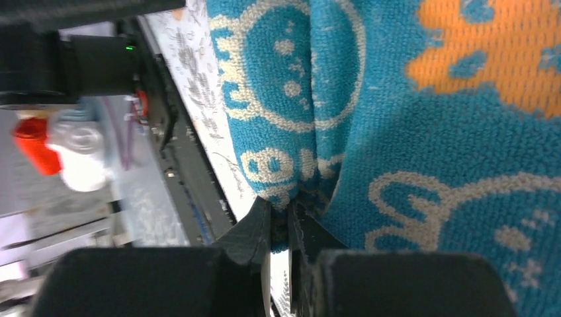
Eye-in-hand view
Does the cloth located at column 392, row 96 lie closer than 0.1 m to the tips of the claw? yes
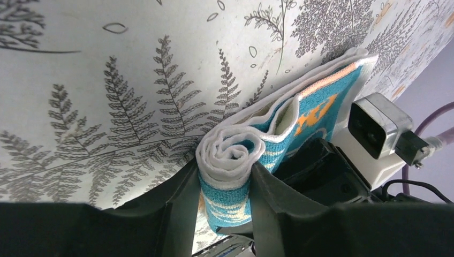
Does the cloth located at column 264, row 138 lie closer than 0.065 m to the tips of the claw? yes
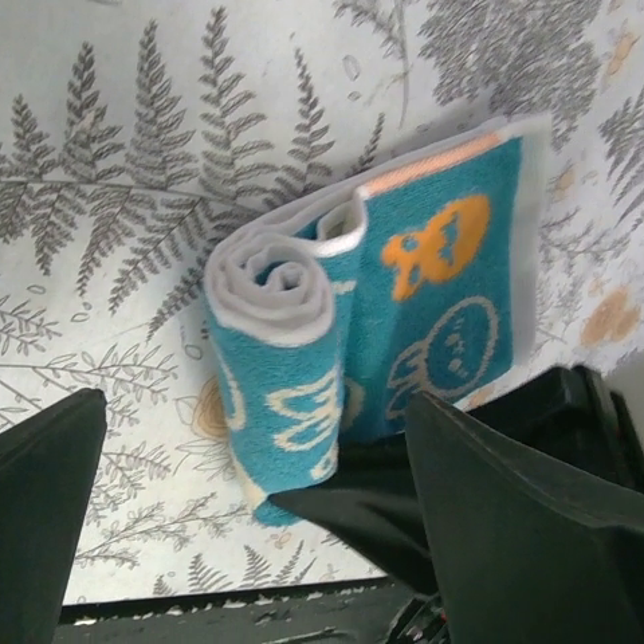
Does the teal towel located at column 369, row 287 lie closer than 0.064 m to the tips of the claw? no
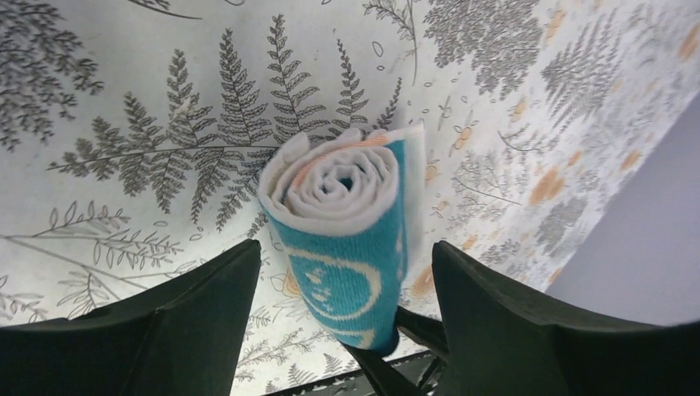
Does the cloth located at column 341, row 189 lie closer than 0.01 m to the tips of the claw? no
